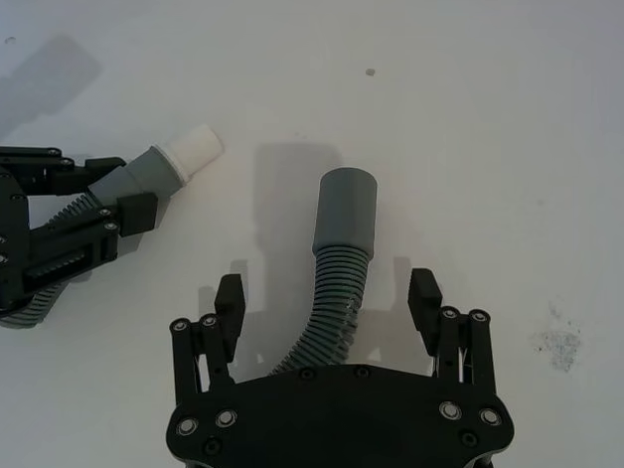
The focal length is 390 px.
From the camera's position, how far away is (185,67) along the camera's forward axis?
0.766 feet

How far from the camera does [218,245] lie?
0.639 feet

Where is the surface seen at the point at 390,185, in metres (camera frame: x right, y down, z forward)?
(0.040, -0.025, 0.199)

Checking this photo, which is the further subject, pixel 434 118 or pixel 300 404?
pixel 434 118

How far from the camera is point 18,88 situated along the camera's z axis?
0.777 feet

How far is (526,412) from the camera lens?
16.0 cm

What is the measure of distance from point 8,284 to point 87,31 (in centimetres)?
19.6

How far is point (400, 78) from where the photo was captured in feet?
0.72

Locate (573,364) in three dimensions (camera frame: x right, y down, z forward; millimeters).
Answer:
(112, 56, 166)

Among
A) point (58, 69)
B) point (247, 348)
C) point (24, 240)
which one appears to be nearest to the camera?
point (24, 240)

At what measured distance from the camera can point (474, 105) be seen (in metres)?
0.21

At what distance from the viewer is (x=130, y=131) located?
22.1cm

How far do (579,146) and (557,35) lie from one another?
7.3cm

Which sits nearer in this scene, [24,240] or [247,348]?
[24,240]

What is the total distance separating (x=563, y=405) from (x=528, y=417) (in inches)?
0.63

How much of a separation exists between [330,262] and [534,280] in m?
0.10

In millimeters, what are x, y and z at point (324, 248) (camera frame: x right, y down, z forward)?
(5, 6, 154)

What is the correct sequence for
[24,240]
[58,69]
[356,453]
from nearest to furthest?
[356,453]
[24,240]
[58,69]

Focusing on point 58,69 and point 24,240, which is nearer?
point 24,240

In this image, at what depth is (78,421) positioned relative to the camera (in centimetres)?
17.3

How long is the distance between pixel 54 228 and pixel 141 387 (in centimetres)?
8.1

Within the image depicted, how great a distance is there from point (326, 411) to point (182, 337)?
0.07 m

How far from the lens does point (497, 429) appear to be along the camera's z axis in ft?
0.33
